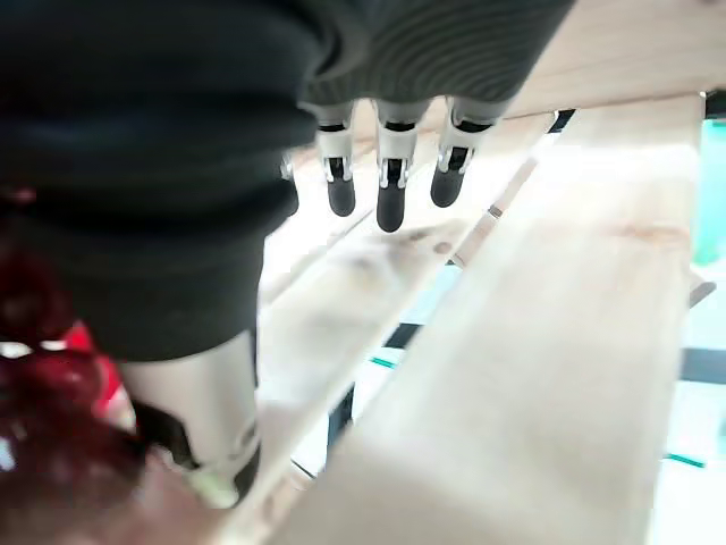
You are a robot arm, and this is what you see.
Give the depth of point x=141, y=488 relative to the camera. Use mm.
72 mm.
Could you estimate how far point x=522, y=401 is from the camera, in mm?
96 mm.
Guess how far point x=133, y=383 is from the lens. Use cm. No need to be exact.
7 cm.
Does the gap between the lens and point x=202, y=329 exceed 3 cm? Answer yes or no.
Yes.
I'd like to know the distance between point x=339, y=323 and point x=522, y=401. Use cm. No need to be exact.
7 cm.
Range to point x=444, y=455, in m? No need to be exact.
0.09 m.
